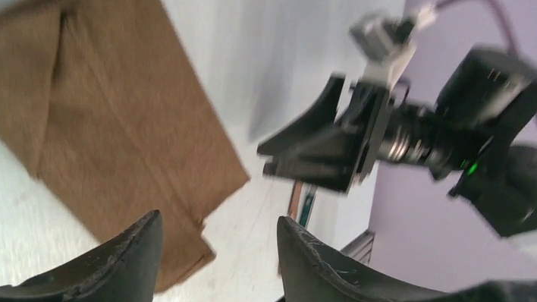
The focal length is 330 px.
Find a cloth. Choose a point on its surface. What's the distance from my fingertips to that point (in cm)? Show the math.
Where the fingertips would meet: pixel (219, 222), depth ~ 14.9 cm
Cloth: pixel (70, 73), depth ~ 21.3 cm
Forward = object depth - fingertip depth = 21.3 - 14.9 = 6.4 cm
Right of the fingertips ~ -9.8 cm
Down from the fingertips ~ -9.0 cm
Total distance = sqrt(forward**2 + right**2 + down**2) = sqrt(6.4**2 + (-9.8)**2 + (-9.0)**2) = 14.8 cm
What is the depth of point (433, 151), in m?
0.312
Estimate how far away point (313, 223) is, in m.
0.563
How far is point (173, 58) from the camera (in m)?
0.254
